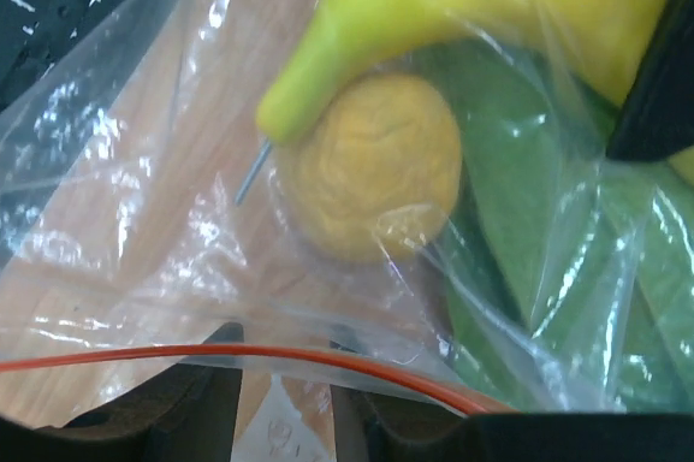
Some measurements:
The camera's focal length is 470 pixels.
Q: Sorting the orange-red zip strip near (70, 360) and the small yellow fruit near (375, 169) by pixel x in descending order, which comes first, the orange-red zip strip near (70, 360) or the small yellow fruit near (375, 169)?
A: The small yellow fruit
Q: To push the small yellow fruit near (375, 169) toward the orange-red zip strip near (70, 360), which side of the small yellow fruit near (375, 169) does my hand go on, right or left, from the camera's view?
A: Right
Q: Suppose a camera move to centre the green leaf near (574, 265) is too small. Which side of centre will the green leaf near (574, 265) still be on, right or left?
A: Right
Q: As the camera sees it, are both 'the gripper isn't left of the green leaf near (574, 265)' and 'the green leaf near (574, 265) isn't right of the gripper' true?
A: No
